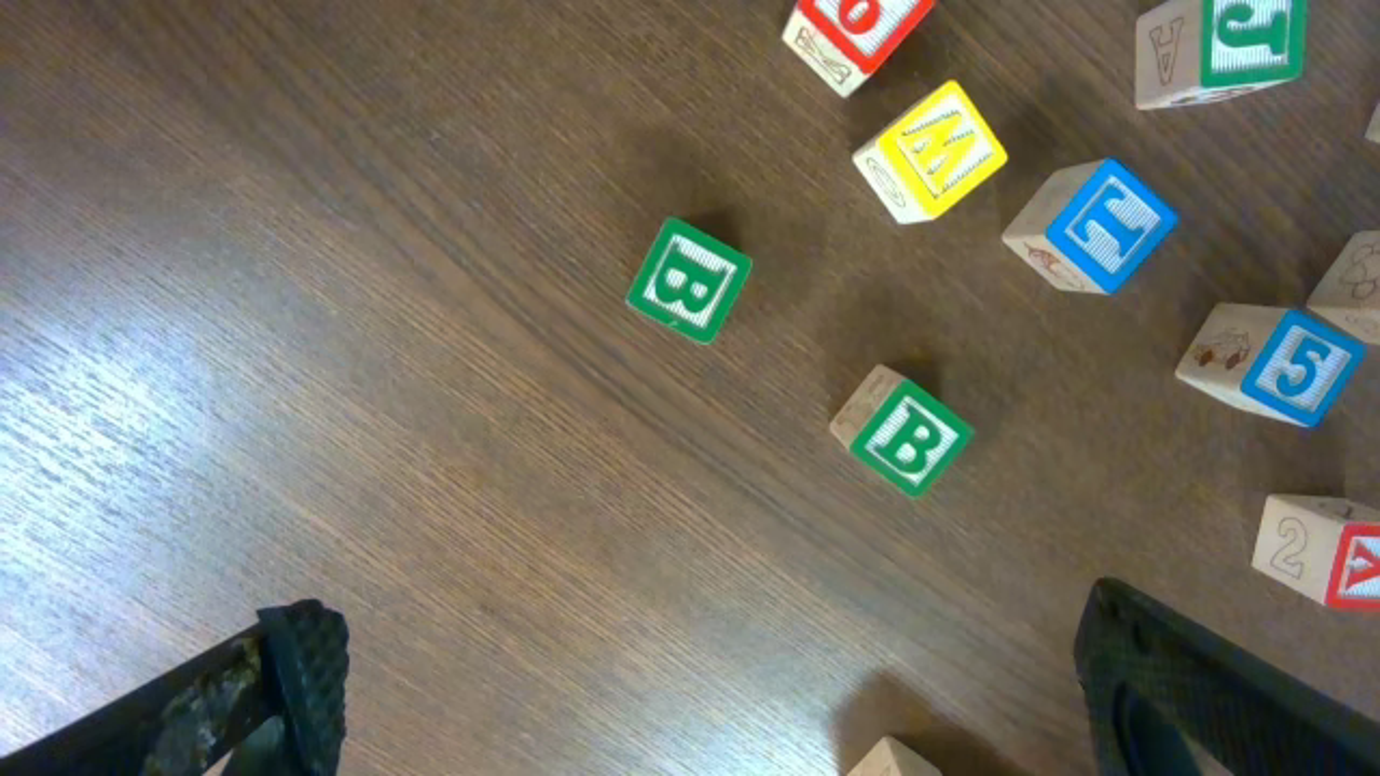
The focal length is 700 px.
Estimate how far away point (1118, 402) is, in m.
0.255
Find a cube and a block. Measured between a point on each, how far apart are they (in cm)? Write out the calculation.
Cube: at (1273, 363), depth ≈ 22.2 cm
Block: at (1094, 223), depth ≈ 21.3 cm
Difference in the image plane ≈ 7.6 cm
Depth difference = 22.2 − 21.3 = 0.9 cm
Total distance = √(difference in the image plane² + depth difference²) = √(7.6² + 0.9²) = 7.7 cm
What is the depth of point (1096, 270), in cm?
21.6
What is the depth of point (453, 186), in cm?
24.1
